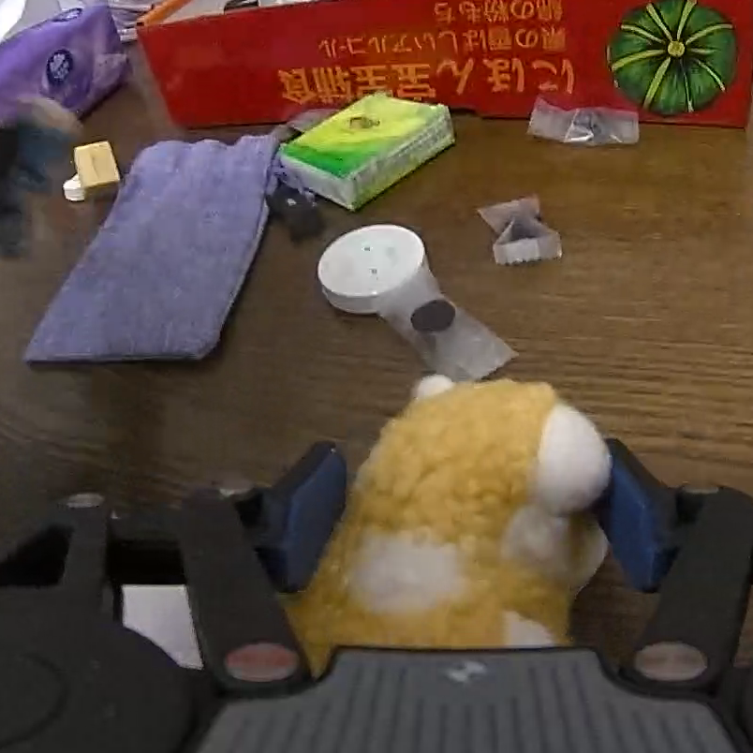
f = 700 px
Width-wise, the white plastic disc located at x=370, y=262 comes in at 4.0 centimetres.
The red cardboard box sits 27.6 centimetres from the camera.
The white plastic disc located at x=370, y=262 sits 24.9 centimetres from the camera.
